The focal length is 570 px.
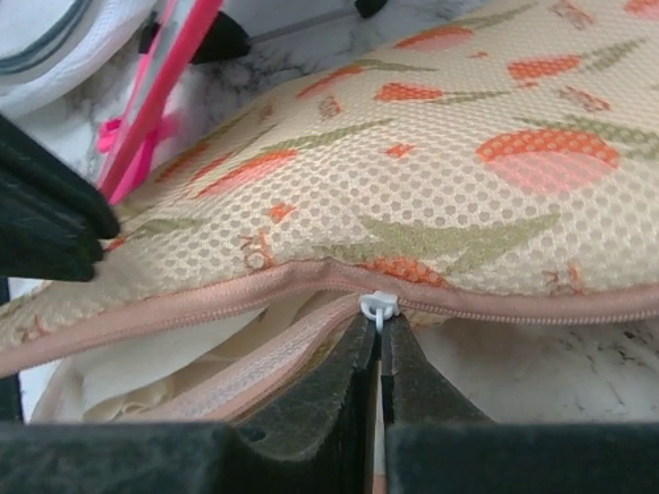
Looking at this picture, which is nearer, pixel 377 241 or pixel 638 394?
pixel 377 241

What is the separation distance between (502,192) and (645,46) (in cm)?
6.9

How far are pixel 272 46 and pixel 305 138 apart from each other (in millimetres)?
224

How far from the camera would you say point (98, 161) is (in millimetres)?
394

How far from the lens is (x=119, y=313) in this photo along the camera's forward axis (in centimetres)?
13.9

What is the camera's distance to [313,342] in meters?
0.148

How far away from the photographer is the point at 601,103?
0.438ft

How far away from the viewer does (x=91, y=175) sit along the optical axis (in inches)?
15.40

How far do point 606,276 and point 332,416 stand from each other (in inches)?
2.55

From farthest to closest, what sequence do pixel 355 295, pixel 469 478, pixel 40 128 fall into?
pixel 40 128 > pixel 355 295 > pixel 469 478

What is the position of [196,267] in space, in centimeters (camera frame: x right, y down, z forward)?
(-3.0, 0.5, 13.6)

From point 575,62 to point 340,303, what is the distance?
92 millimetres

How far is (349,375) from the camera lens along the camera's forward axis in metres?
0.099

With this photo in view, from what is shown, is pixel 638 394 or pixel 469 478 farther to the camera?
pixel 638 394

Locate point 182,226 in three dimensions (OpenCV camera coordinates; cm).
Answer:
(-3.5, -0.5, 14.4)

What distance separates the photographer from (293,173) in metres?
0.144

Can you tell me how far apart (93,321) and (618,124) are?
130 mm

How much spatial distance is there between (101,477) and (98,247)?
90 mm

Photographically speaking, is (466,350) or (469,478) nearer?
(469,478)

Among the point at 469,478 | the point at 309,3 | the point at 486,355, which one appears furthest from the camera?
the point at 309,3

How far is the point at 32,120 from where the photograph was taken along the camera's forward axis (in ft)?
1.573

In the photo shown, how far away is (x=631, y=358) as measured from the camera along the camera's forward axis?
16.4cm

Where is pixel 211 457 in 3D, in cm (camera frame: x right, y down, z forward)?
(-0.7, 1.2, 3.4)
